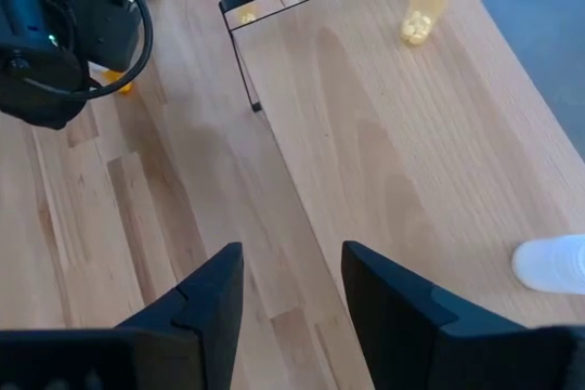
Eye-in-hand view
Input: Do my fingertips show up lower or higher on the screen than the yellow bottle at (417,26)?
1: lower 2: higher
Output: 1
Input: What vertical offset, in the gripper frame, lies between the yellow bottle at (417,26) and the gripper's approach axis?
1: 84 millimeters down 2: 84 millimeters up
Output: 2
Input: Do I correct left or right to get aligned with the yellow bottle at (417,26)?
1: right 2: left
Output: 1
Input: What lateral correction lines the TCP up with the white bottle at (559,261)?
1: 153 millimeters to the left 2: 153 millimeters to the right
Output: 2
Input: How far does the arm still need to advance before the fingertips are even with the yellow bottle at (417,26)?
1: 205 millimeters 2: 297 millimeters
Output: 1
